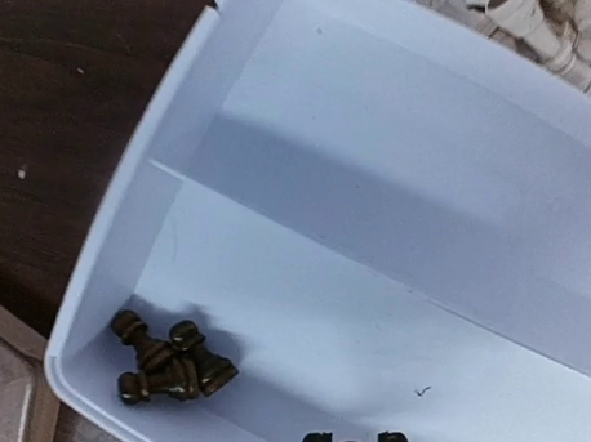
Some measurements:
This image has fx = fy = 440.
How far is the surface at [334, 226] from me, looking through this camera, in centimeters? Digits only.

15.2

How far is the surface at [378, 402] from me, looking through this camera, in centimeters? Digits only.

14.8

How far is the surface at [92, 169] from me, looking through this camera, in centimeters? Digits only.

17.0

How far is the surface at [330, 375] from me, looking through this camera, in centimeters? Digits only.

15.0

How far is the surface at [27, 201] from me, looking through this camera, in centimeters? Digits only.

17.4

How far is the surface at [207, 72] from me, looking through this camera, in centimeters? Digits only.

13.6

